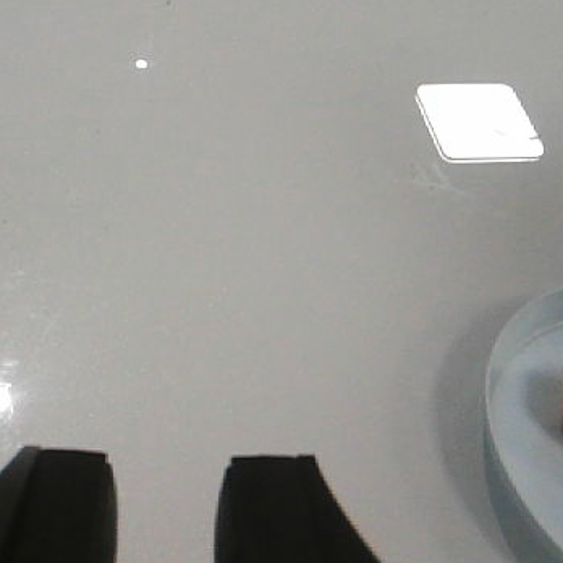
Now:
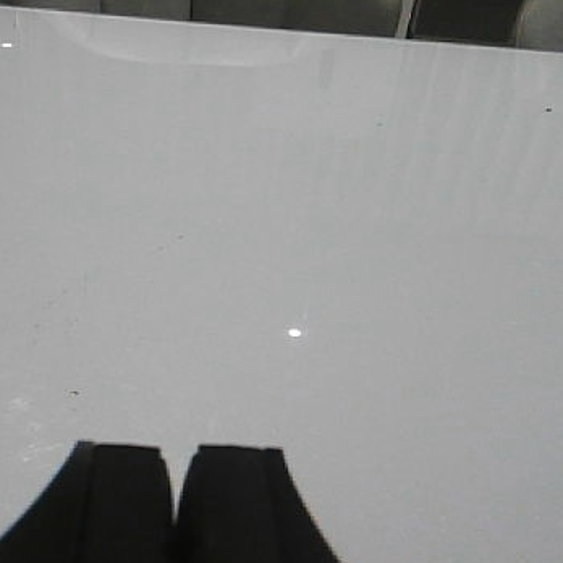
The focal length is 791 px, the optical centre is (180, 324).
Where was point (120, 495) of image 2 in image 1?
on the gripper
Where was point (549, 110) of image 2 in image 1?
out of view
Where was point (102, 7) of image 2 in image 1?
out of view
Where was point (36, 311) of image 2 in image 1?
out of view
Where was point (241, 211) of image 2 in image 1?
[16, 173]
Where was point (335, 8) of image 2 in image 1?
out of view
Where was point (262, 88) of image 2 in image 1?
out of view
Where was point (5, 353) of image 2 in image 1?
out of view
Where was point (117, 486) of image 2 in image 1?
on the gripper
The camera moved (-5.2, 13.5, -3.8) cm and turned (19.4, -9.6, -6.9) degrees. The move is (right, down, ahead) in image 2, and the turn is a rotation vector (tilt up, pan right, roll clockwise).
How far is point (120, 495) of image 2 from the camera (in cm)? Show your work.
Match in image 1: it moves with the camera, so can't triangulate
Estimated depth ≈ 10.0 cm
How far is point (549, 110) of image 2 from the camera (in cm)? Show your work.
Match in image 1: out of view, so can't triangulate
Estimated depth ≈ 68.6 cm
